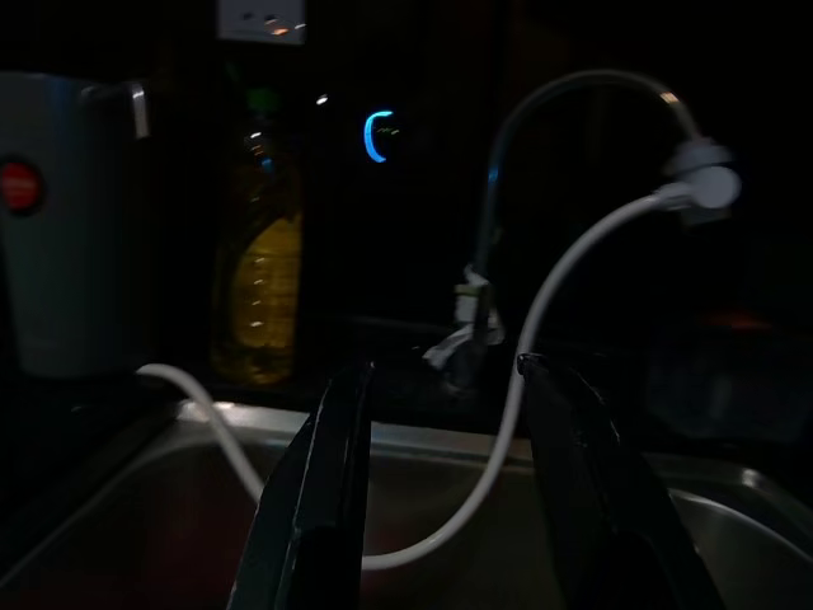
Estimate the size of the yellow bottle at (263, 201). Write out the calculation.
Physical size ≈ 25.3 cm
Endpoints: (249, 382), (272, 97)
Size in pixels = √((272 − 249)² + (382 − 97)²) = 286 px
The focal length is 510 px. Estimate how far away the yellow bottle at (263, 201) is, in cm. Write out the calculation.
Distance = focal length × physical size ÷ size in pixels = 510 × 25.3 ÷ 286 = 45.1 cm
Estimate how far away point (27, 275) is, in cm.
39.7
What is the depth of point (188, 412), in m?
0.44
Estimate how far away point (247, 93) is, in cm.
43.7
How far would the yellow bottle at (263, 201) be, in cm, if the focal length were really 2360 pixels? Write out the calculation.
Distance = focal length × physical size ÷ size in pixels = 2360 × 25.3 ÷ 286 = 208.8 cm
